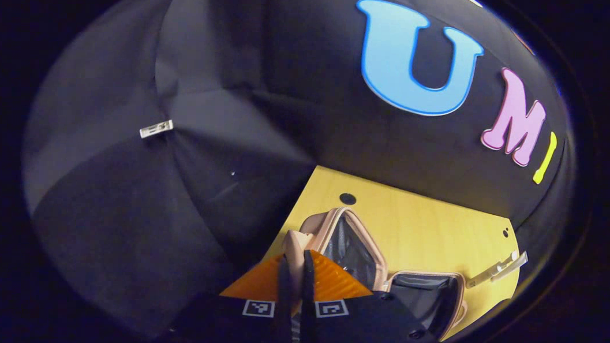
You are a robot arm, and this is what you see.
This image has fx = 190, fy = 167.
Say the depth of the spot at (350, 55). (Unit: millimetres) 324
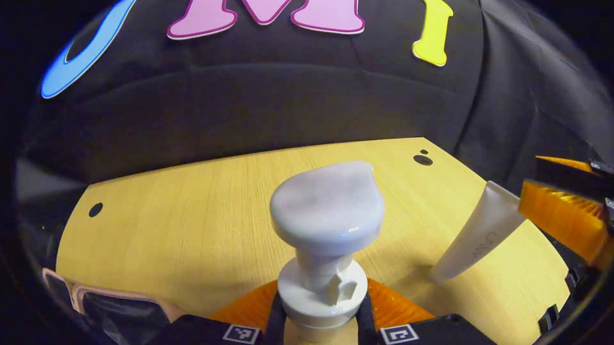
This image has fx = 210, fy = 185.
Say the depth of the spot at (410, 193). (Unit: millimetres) 370
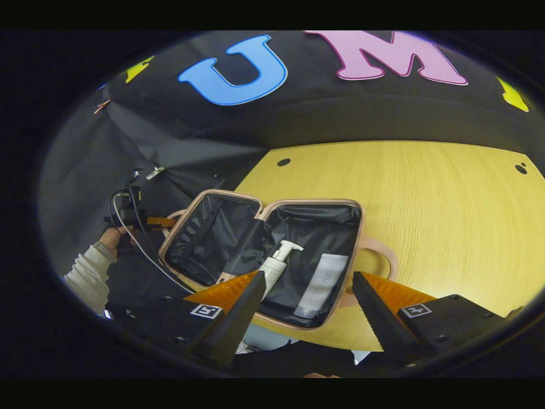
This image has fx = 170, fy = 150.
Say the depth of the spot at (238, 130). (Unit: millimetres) 592
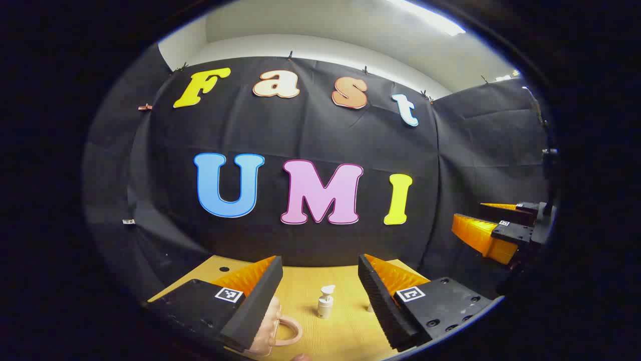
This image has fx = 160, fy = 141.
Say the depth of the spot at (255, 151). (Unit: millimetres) 661
